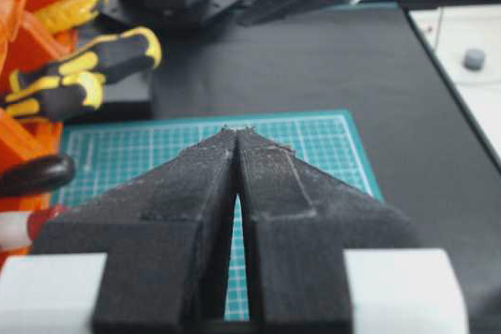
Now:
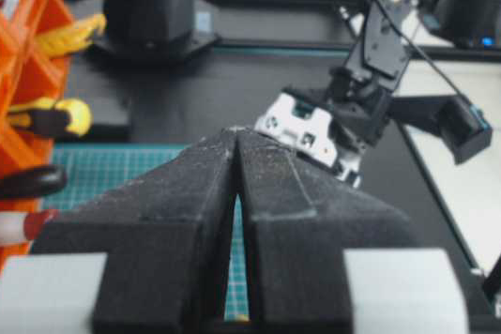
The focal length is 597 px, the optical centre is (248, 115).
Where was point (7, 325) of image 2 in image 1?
on the gripper
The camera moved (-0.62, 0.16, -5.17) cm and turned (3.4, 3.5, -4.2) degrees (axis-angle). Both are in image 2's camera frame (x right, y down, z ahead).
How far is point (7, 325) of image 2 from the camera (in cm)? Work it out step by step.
Same point in image 1: it moves with the camera, so can't triangulate
Depth by eye ≈ 5.0 cm
